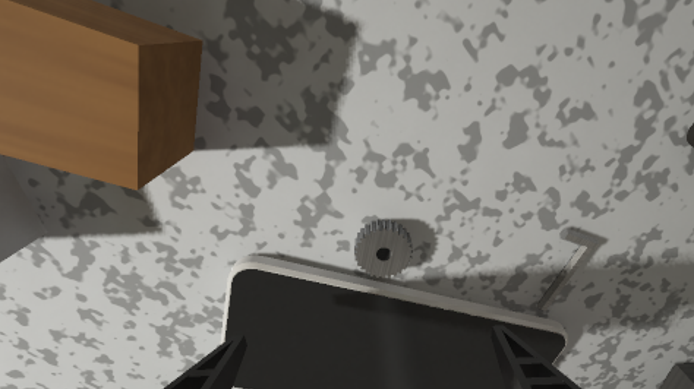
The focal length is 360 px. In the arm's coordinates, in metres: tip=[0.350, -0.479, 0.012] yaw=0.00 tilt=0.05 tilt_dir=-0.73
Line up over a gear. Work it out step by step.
Gear: pixel (384, 258)
Where the gripper would land: (368, 287)
Offset right in the picture ≈ 0.007 m
Offset up in the picture ≈ 0.014 m
Picture right, in the arm's axes = (cos(yaw), sin(yaw)) = (cos(0.00), sin(0.00)) = (1.000, 0.000)
Picture up, in the arm's axes = (-sin(yaw), cos(yaw)) = (0.000, 1.000)
Move = offset right · picture right + offset up · picture up = 0.007 · (1.000, 0.000) + 0.014 · (0.000, 1.000) = (0.007, 0.014) m
Target = tip + move = (0.350, -0.479) + (0.007, 0.014) = (0.357, -0.465) m
Distance to move = √(0.007² + 0.014²) = 0.016 m
Lined up to begin with (within 0.02 m)? 0.016 < 0.02, so yes
